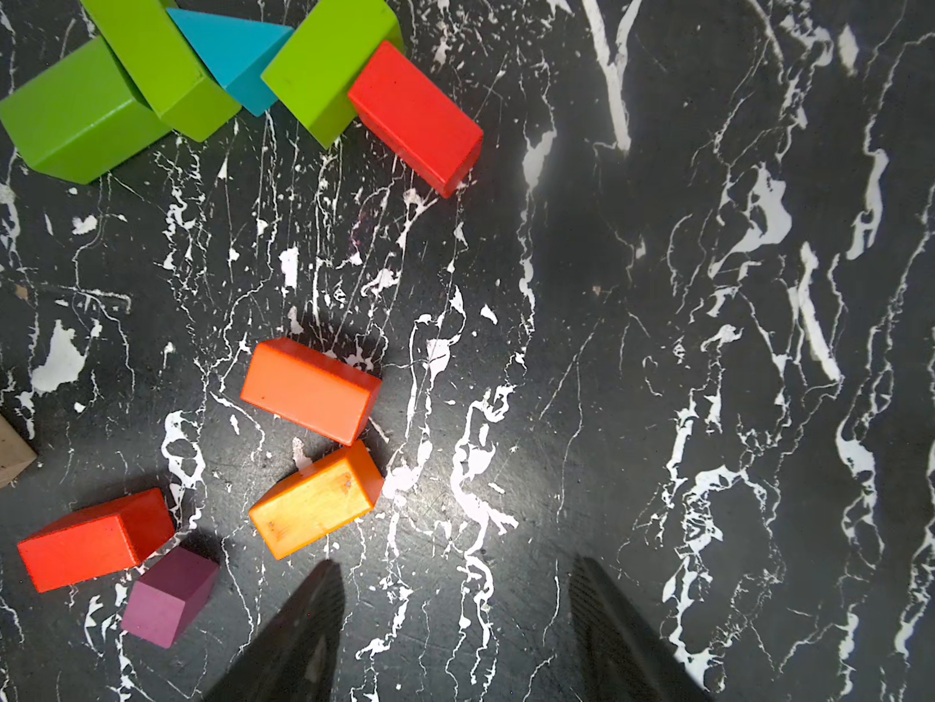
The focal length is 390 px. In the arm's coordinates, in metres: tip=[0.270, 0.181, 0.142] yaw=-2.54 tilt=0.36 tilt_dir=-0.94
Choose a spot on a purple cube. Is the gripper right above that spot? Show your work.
Purple cube: at (169, 595)
Where the gripper would land: (466, 425)
Offset right in the picture ≈ -0.156 m
Offset up in the picture ≈ -0.081 m
Picture right, in the arm's axes = (cos(yaw), sin(yaw)) = (cos(-2.54), sin(-2.54)) = (-0.824, -0.566)
Picture up, in the arm's axes = (-sin(yaw), cos(yaw)) = (0.566, -0.824)
Move = offset right × picture right + offset up × picture up = -0.156 × (-0.824, -0.566) + (-0.081) × (0.566, -0.824) = (0.083, 0.155) m
Target = tip + move = (0.270, 0.181) + (0.083, 0.155) = (0.353, 0.336) m
Length of the move = √(0.083² + 0.155²) = 0.176 m
Lined up (within 0.02 m)? 0.176 ≥ 0.02, so no
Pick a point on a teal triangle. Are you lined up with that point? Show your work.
Teal triangle: at (232, 42)
Where the gripper would land: (466, 425)
Offset right in the picture ≈ -0.103 m
Offset up in the picture ≈ 0.169 m
Picture right, in the arm's axes = (cos(yaw), sin(yaw)) = (cos(-2.54), sin(-2.54)) = (-0.824, -0.566)
Picture up, in the arm's axes = (-sin(yaw), cos(yaw)) = (0.566, -0.824)
Move = offset right × picture right + offset up × picture up = -0.103 × (-0.824, -0.566) + 0.169 × (0.566, -0.824) = (0.181, -0.081) m
Target = tip + move = (0.270, 0.181) + (0.181, -0.081) = (0.451, 0.100) m
Length of the move = √(0.181² + (-0.081)²) = 0.198 m
Lined up (within 0.02 m)? 0.198 ≥ 0.02, so no
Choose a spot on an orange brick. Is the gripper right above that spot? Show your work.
Orange brick: at (329, 493)
Where the gripper would land: (466, 425)
Offset right in the picture ≈ -0.069 m
Offset up in the picture ≈ -0.026 m
Picture right, in the arm's axes = (cos(yaw), sin(yaw)) = (cos(-2.54), sin(-2.54)) = (-0.824, -0.566)
Picture up, in the arm's axes = (-sin(yaw), cos(yaw)) = (0.566, -0.824)
Move = offset right × picture right + offset up × picture up = -0.069 × (-0.824, -0.566) + (-0.026) × (0.566, -0.824) = (0.042, 0.060) m
Target = tip + move = (0.270, 0.181) + (0.042, 0.060) = (0.312, 0.241) m
Length of the move = √(0.042² + 0.060²) = 0.073 m
Lined up (within 0.02 m)? 0.073 ≥ 0.02, so no
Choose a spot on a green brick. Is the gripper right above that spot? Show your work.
Green brick: at (80, 120)
Where the gripper would land: (466, 425)
Offset right in the picture ≈ -0.175 m
Offset up in the picture ≈ 0.139 m
Picture right, in the arm's axes = (cos(yaw), sin(yaw)) = (cos(-2.54), sin(-2.54)) = (-0.824, -0.566)
Picture up, in the arm's axes = (-sin(yaw), cos(yaw)) = (0.566, -0.824)
Move = offset right × picture right + offset up × picture up = -0.175 × (-0.824, -0.566) + 0.139 × (0.566, -0.824) = (0.223, -0.015) m
Target = tip + move = (0.270, 0.181) + (0.223, -0.015) = (0.493, 0.166) m
Length of the move = √(0.223² + (-0.015)²) = 0.224 m
Lined up (within 0.02 m)? 0.224 ≥ 0.02, so no
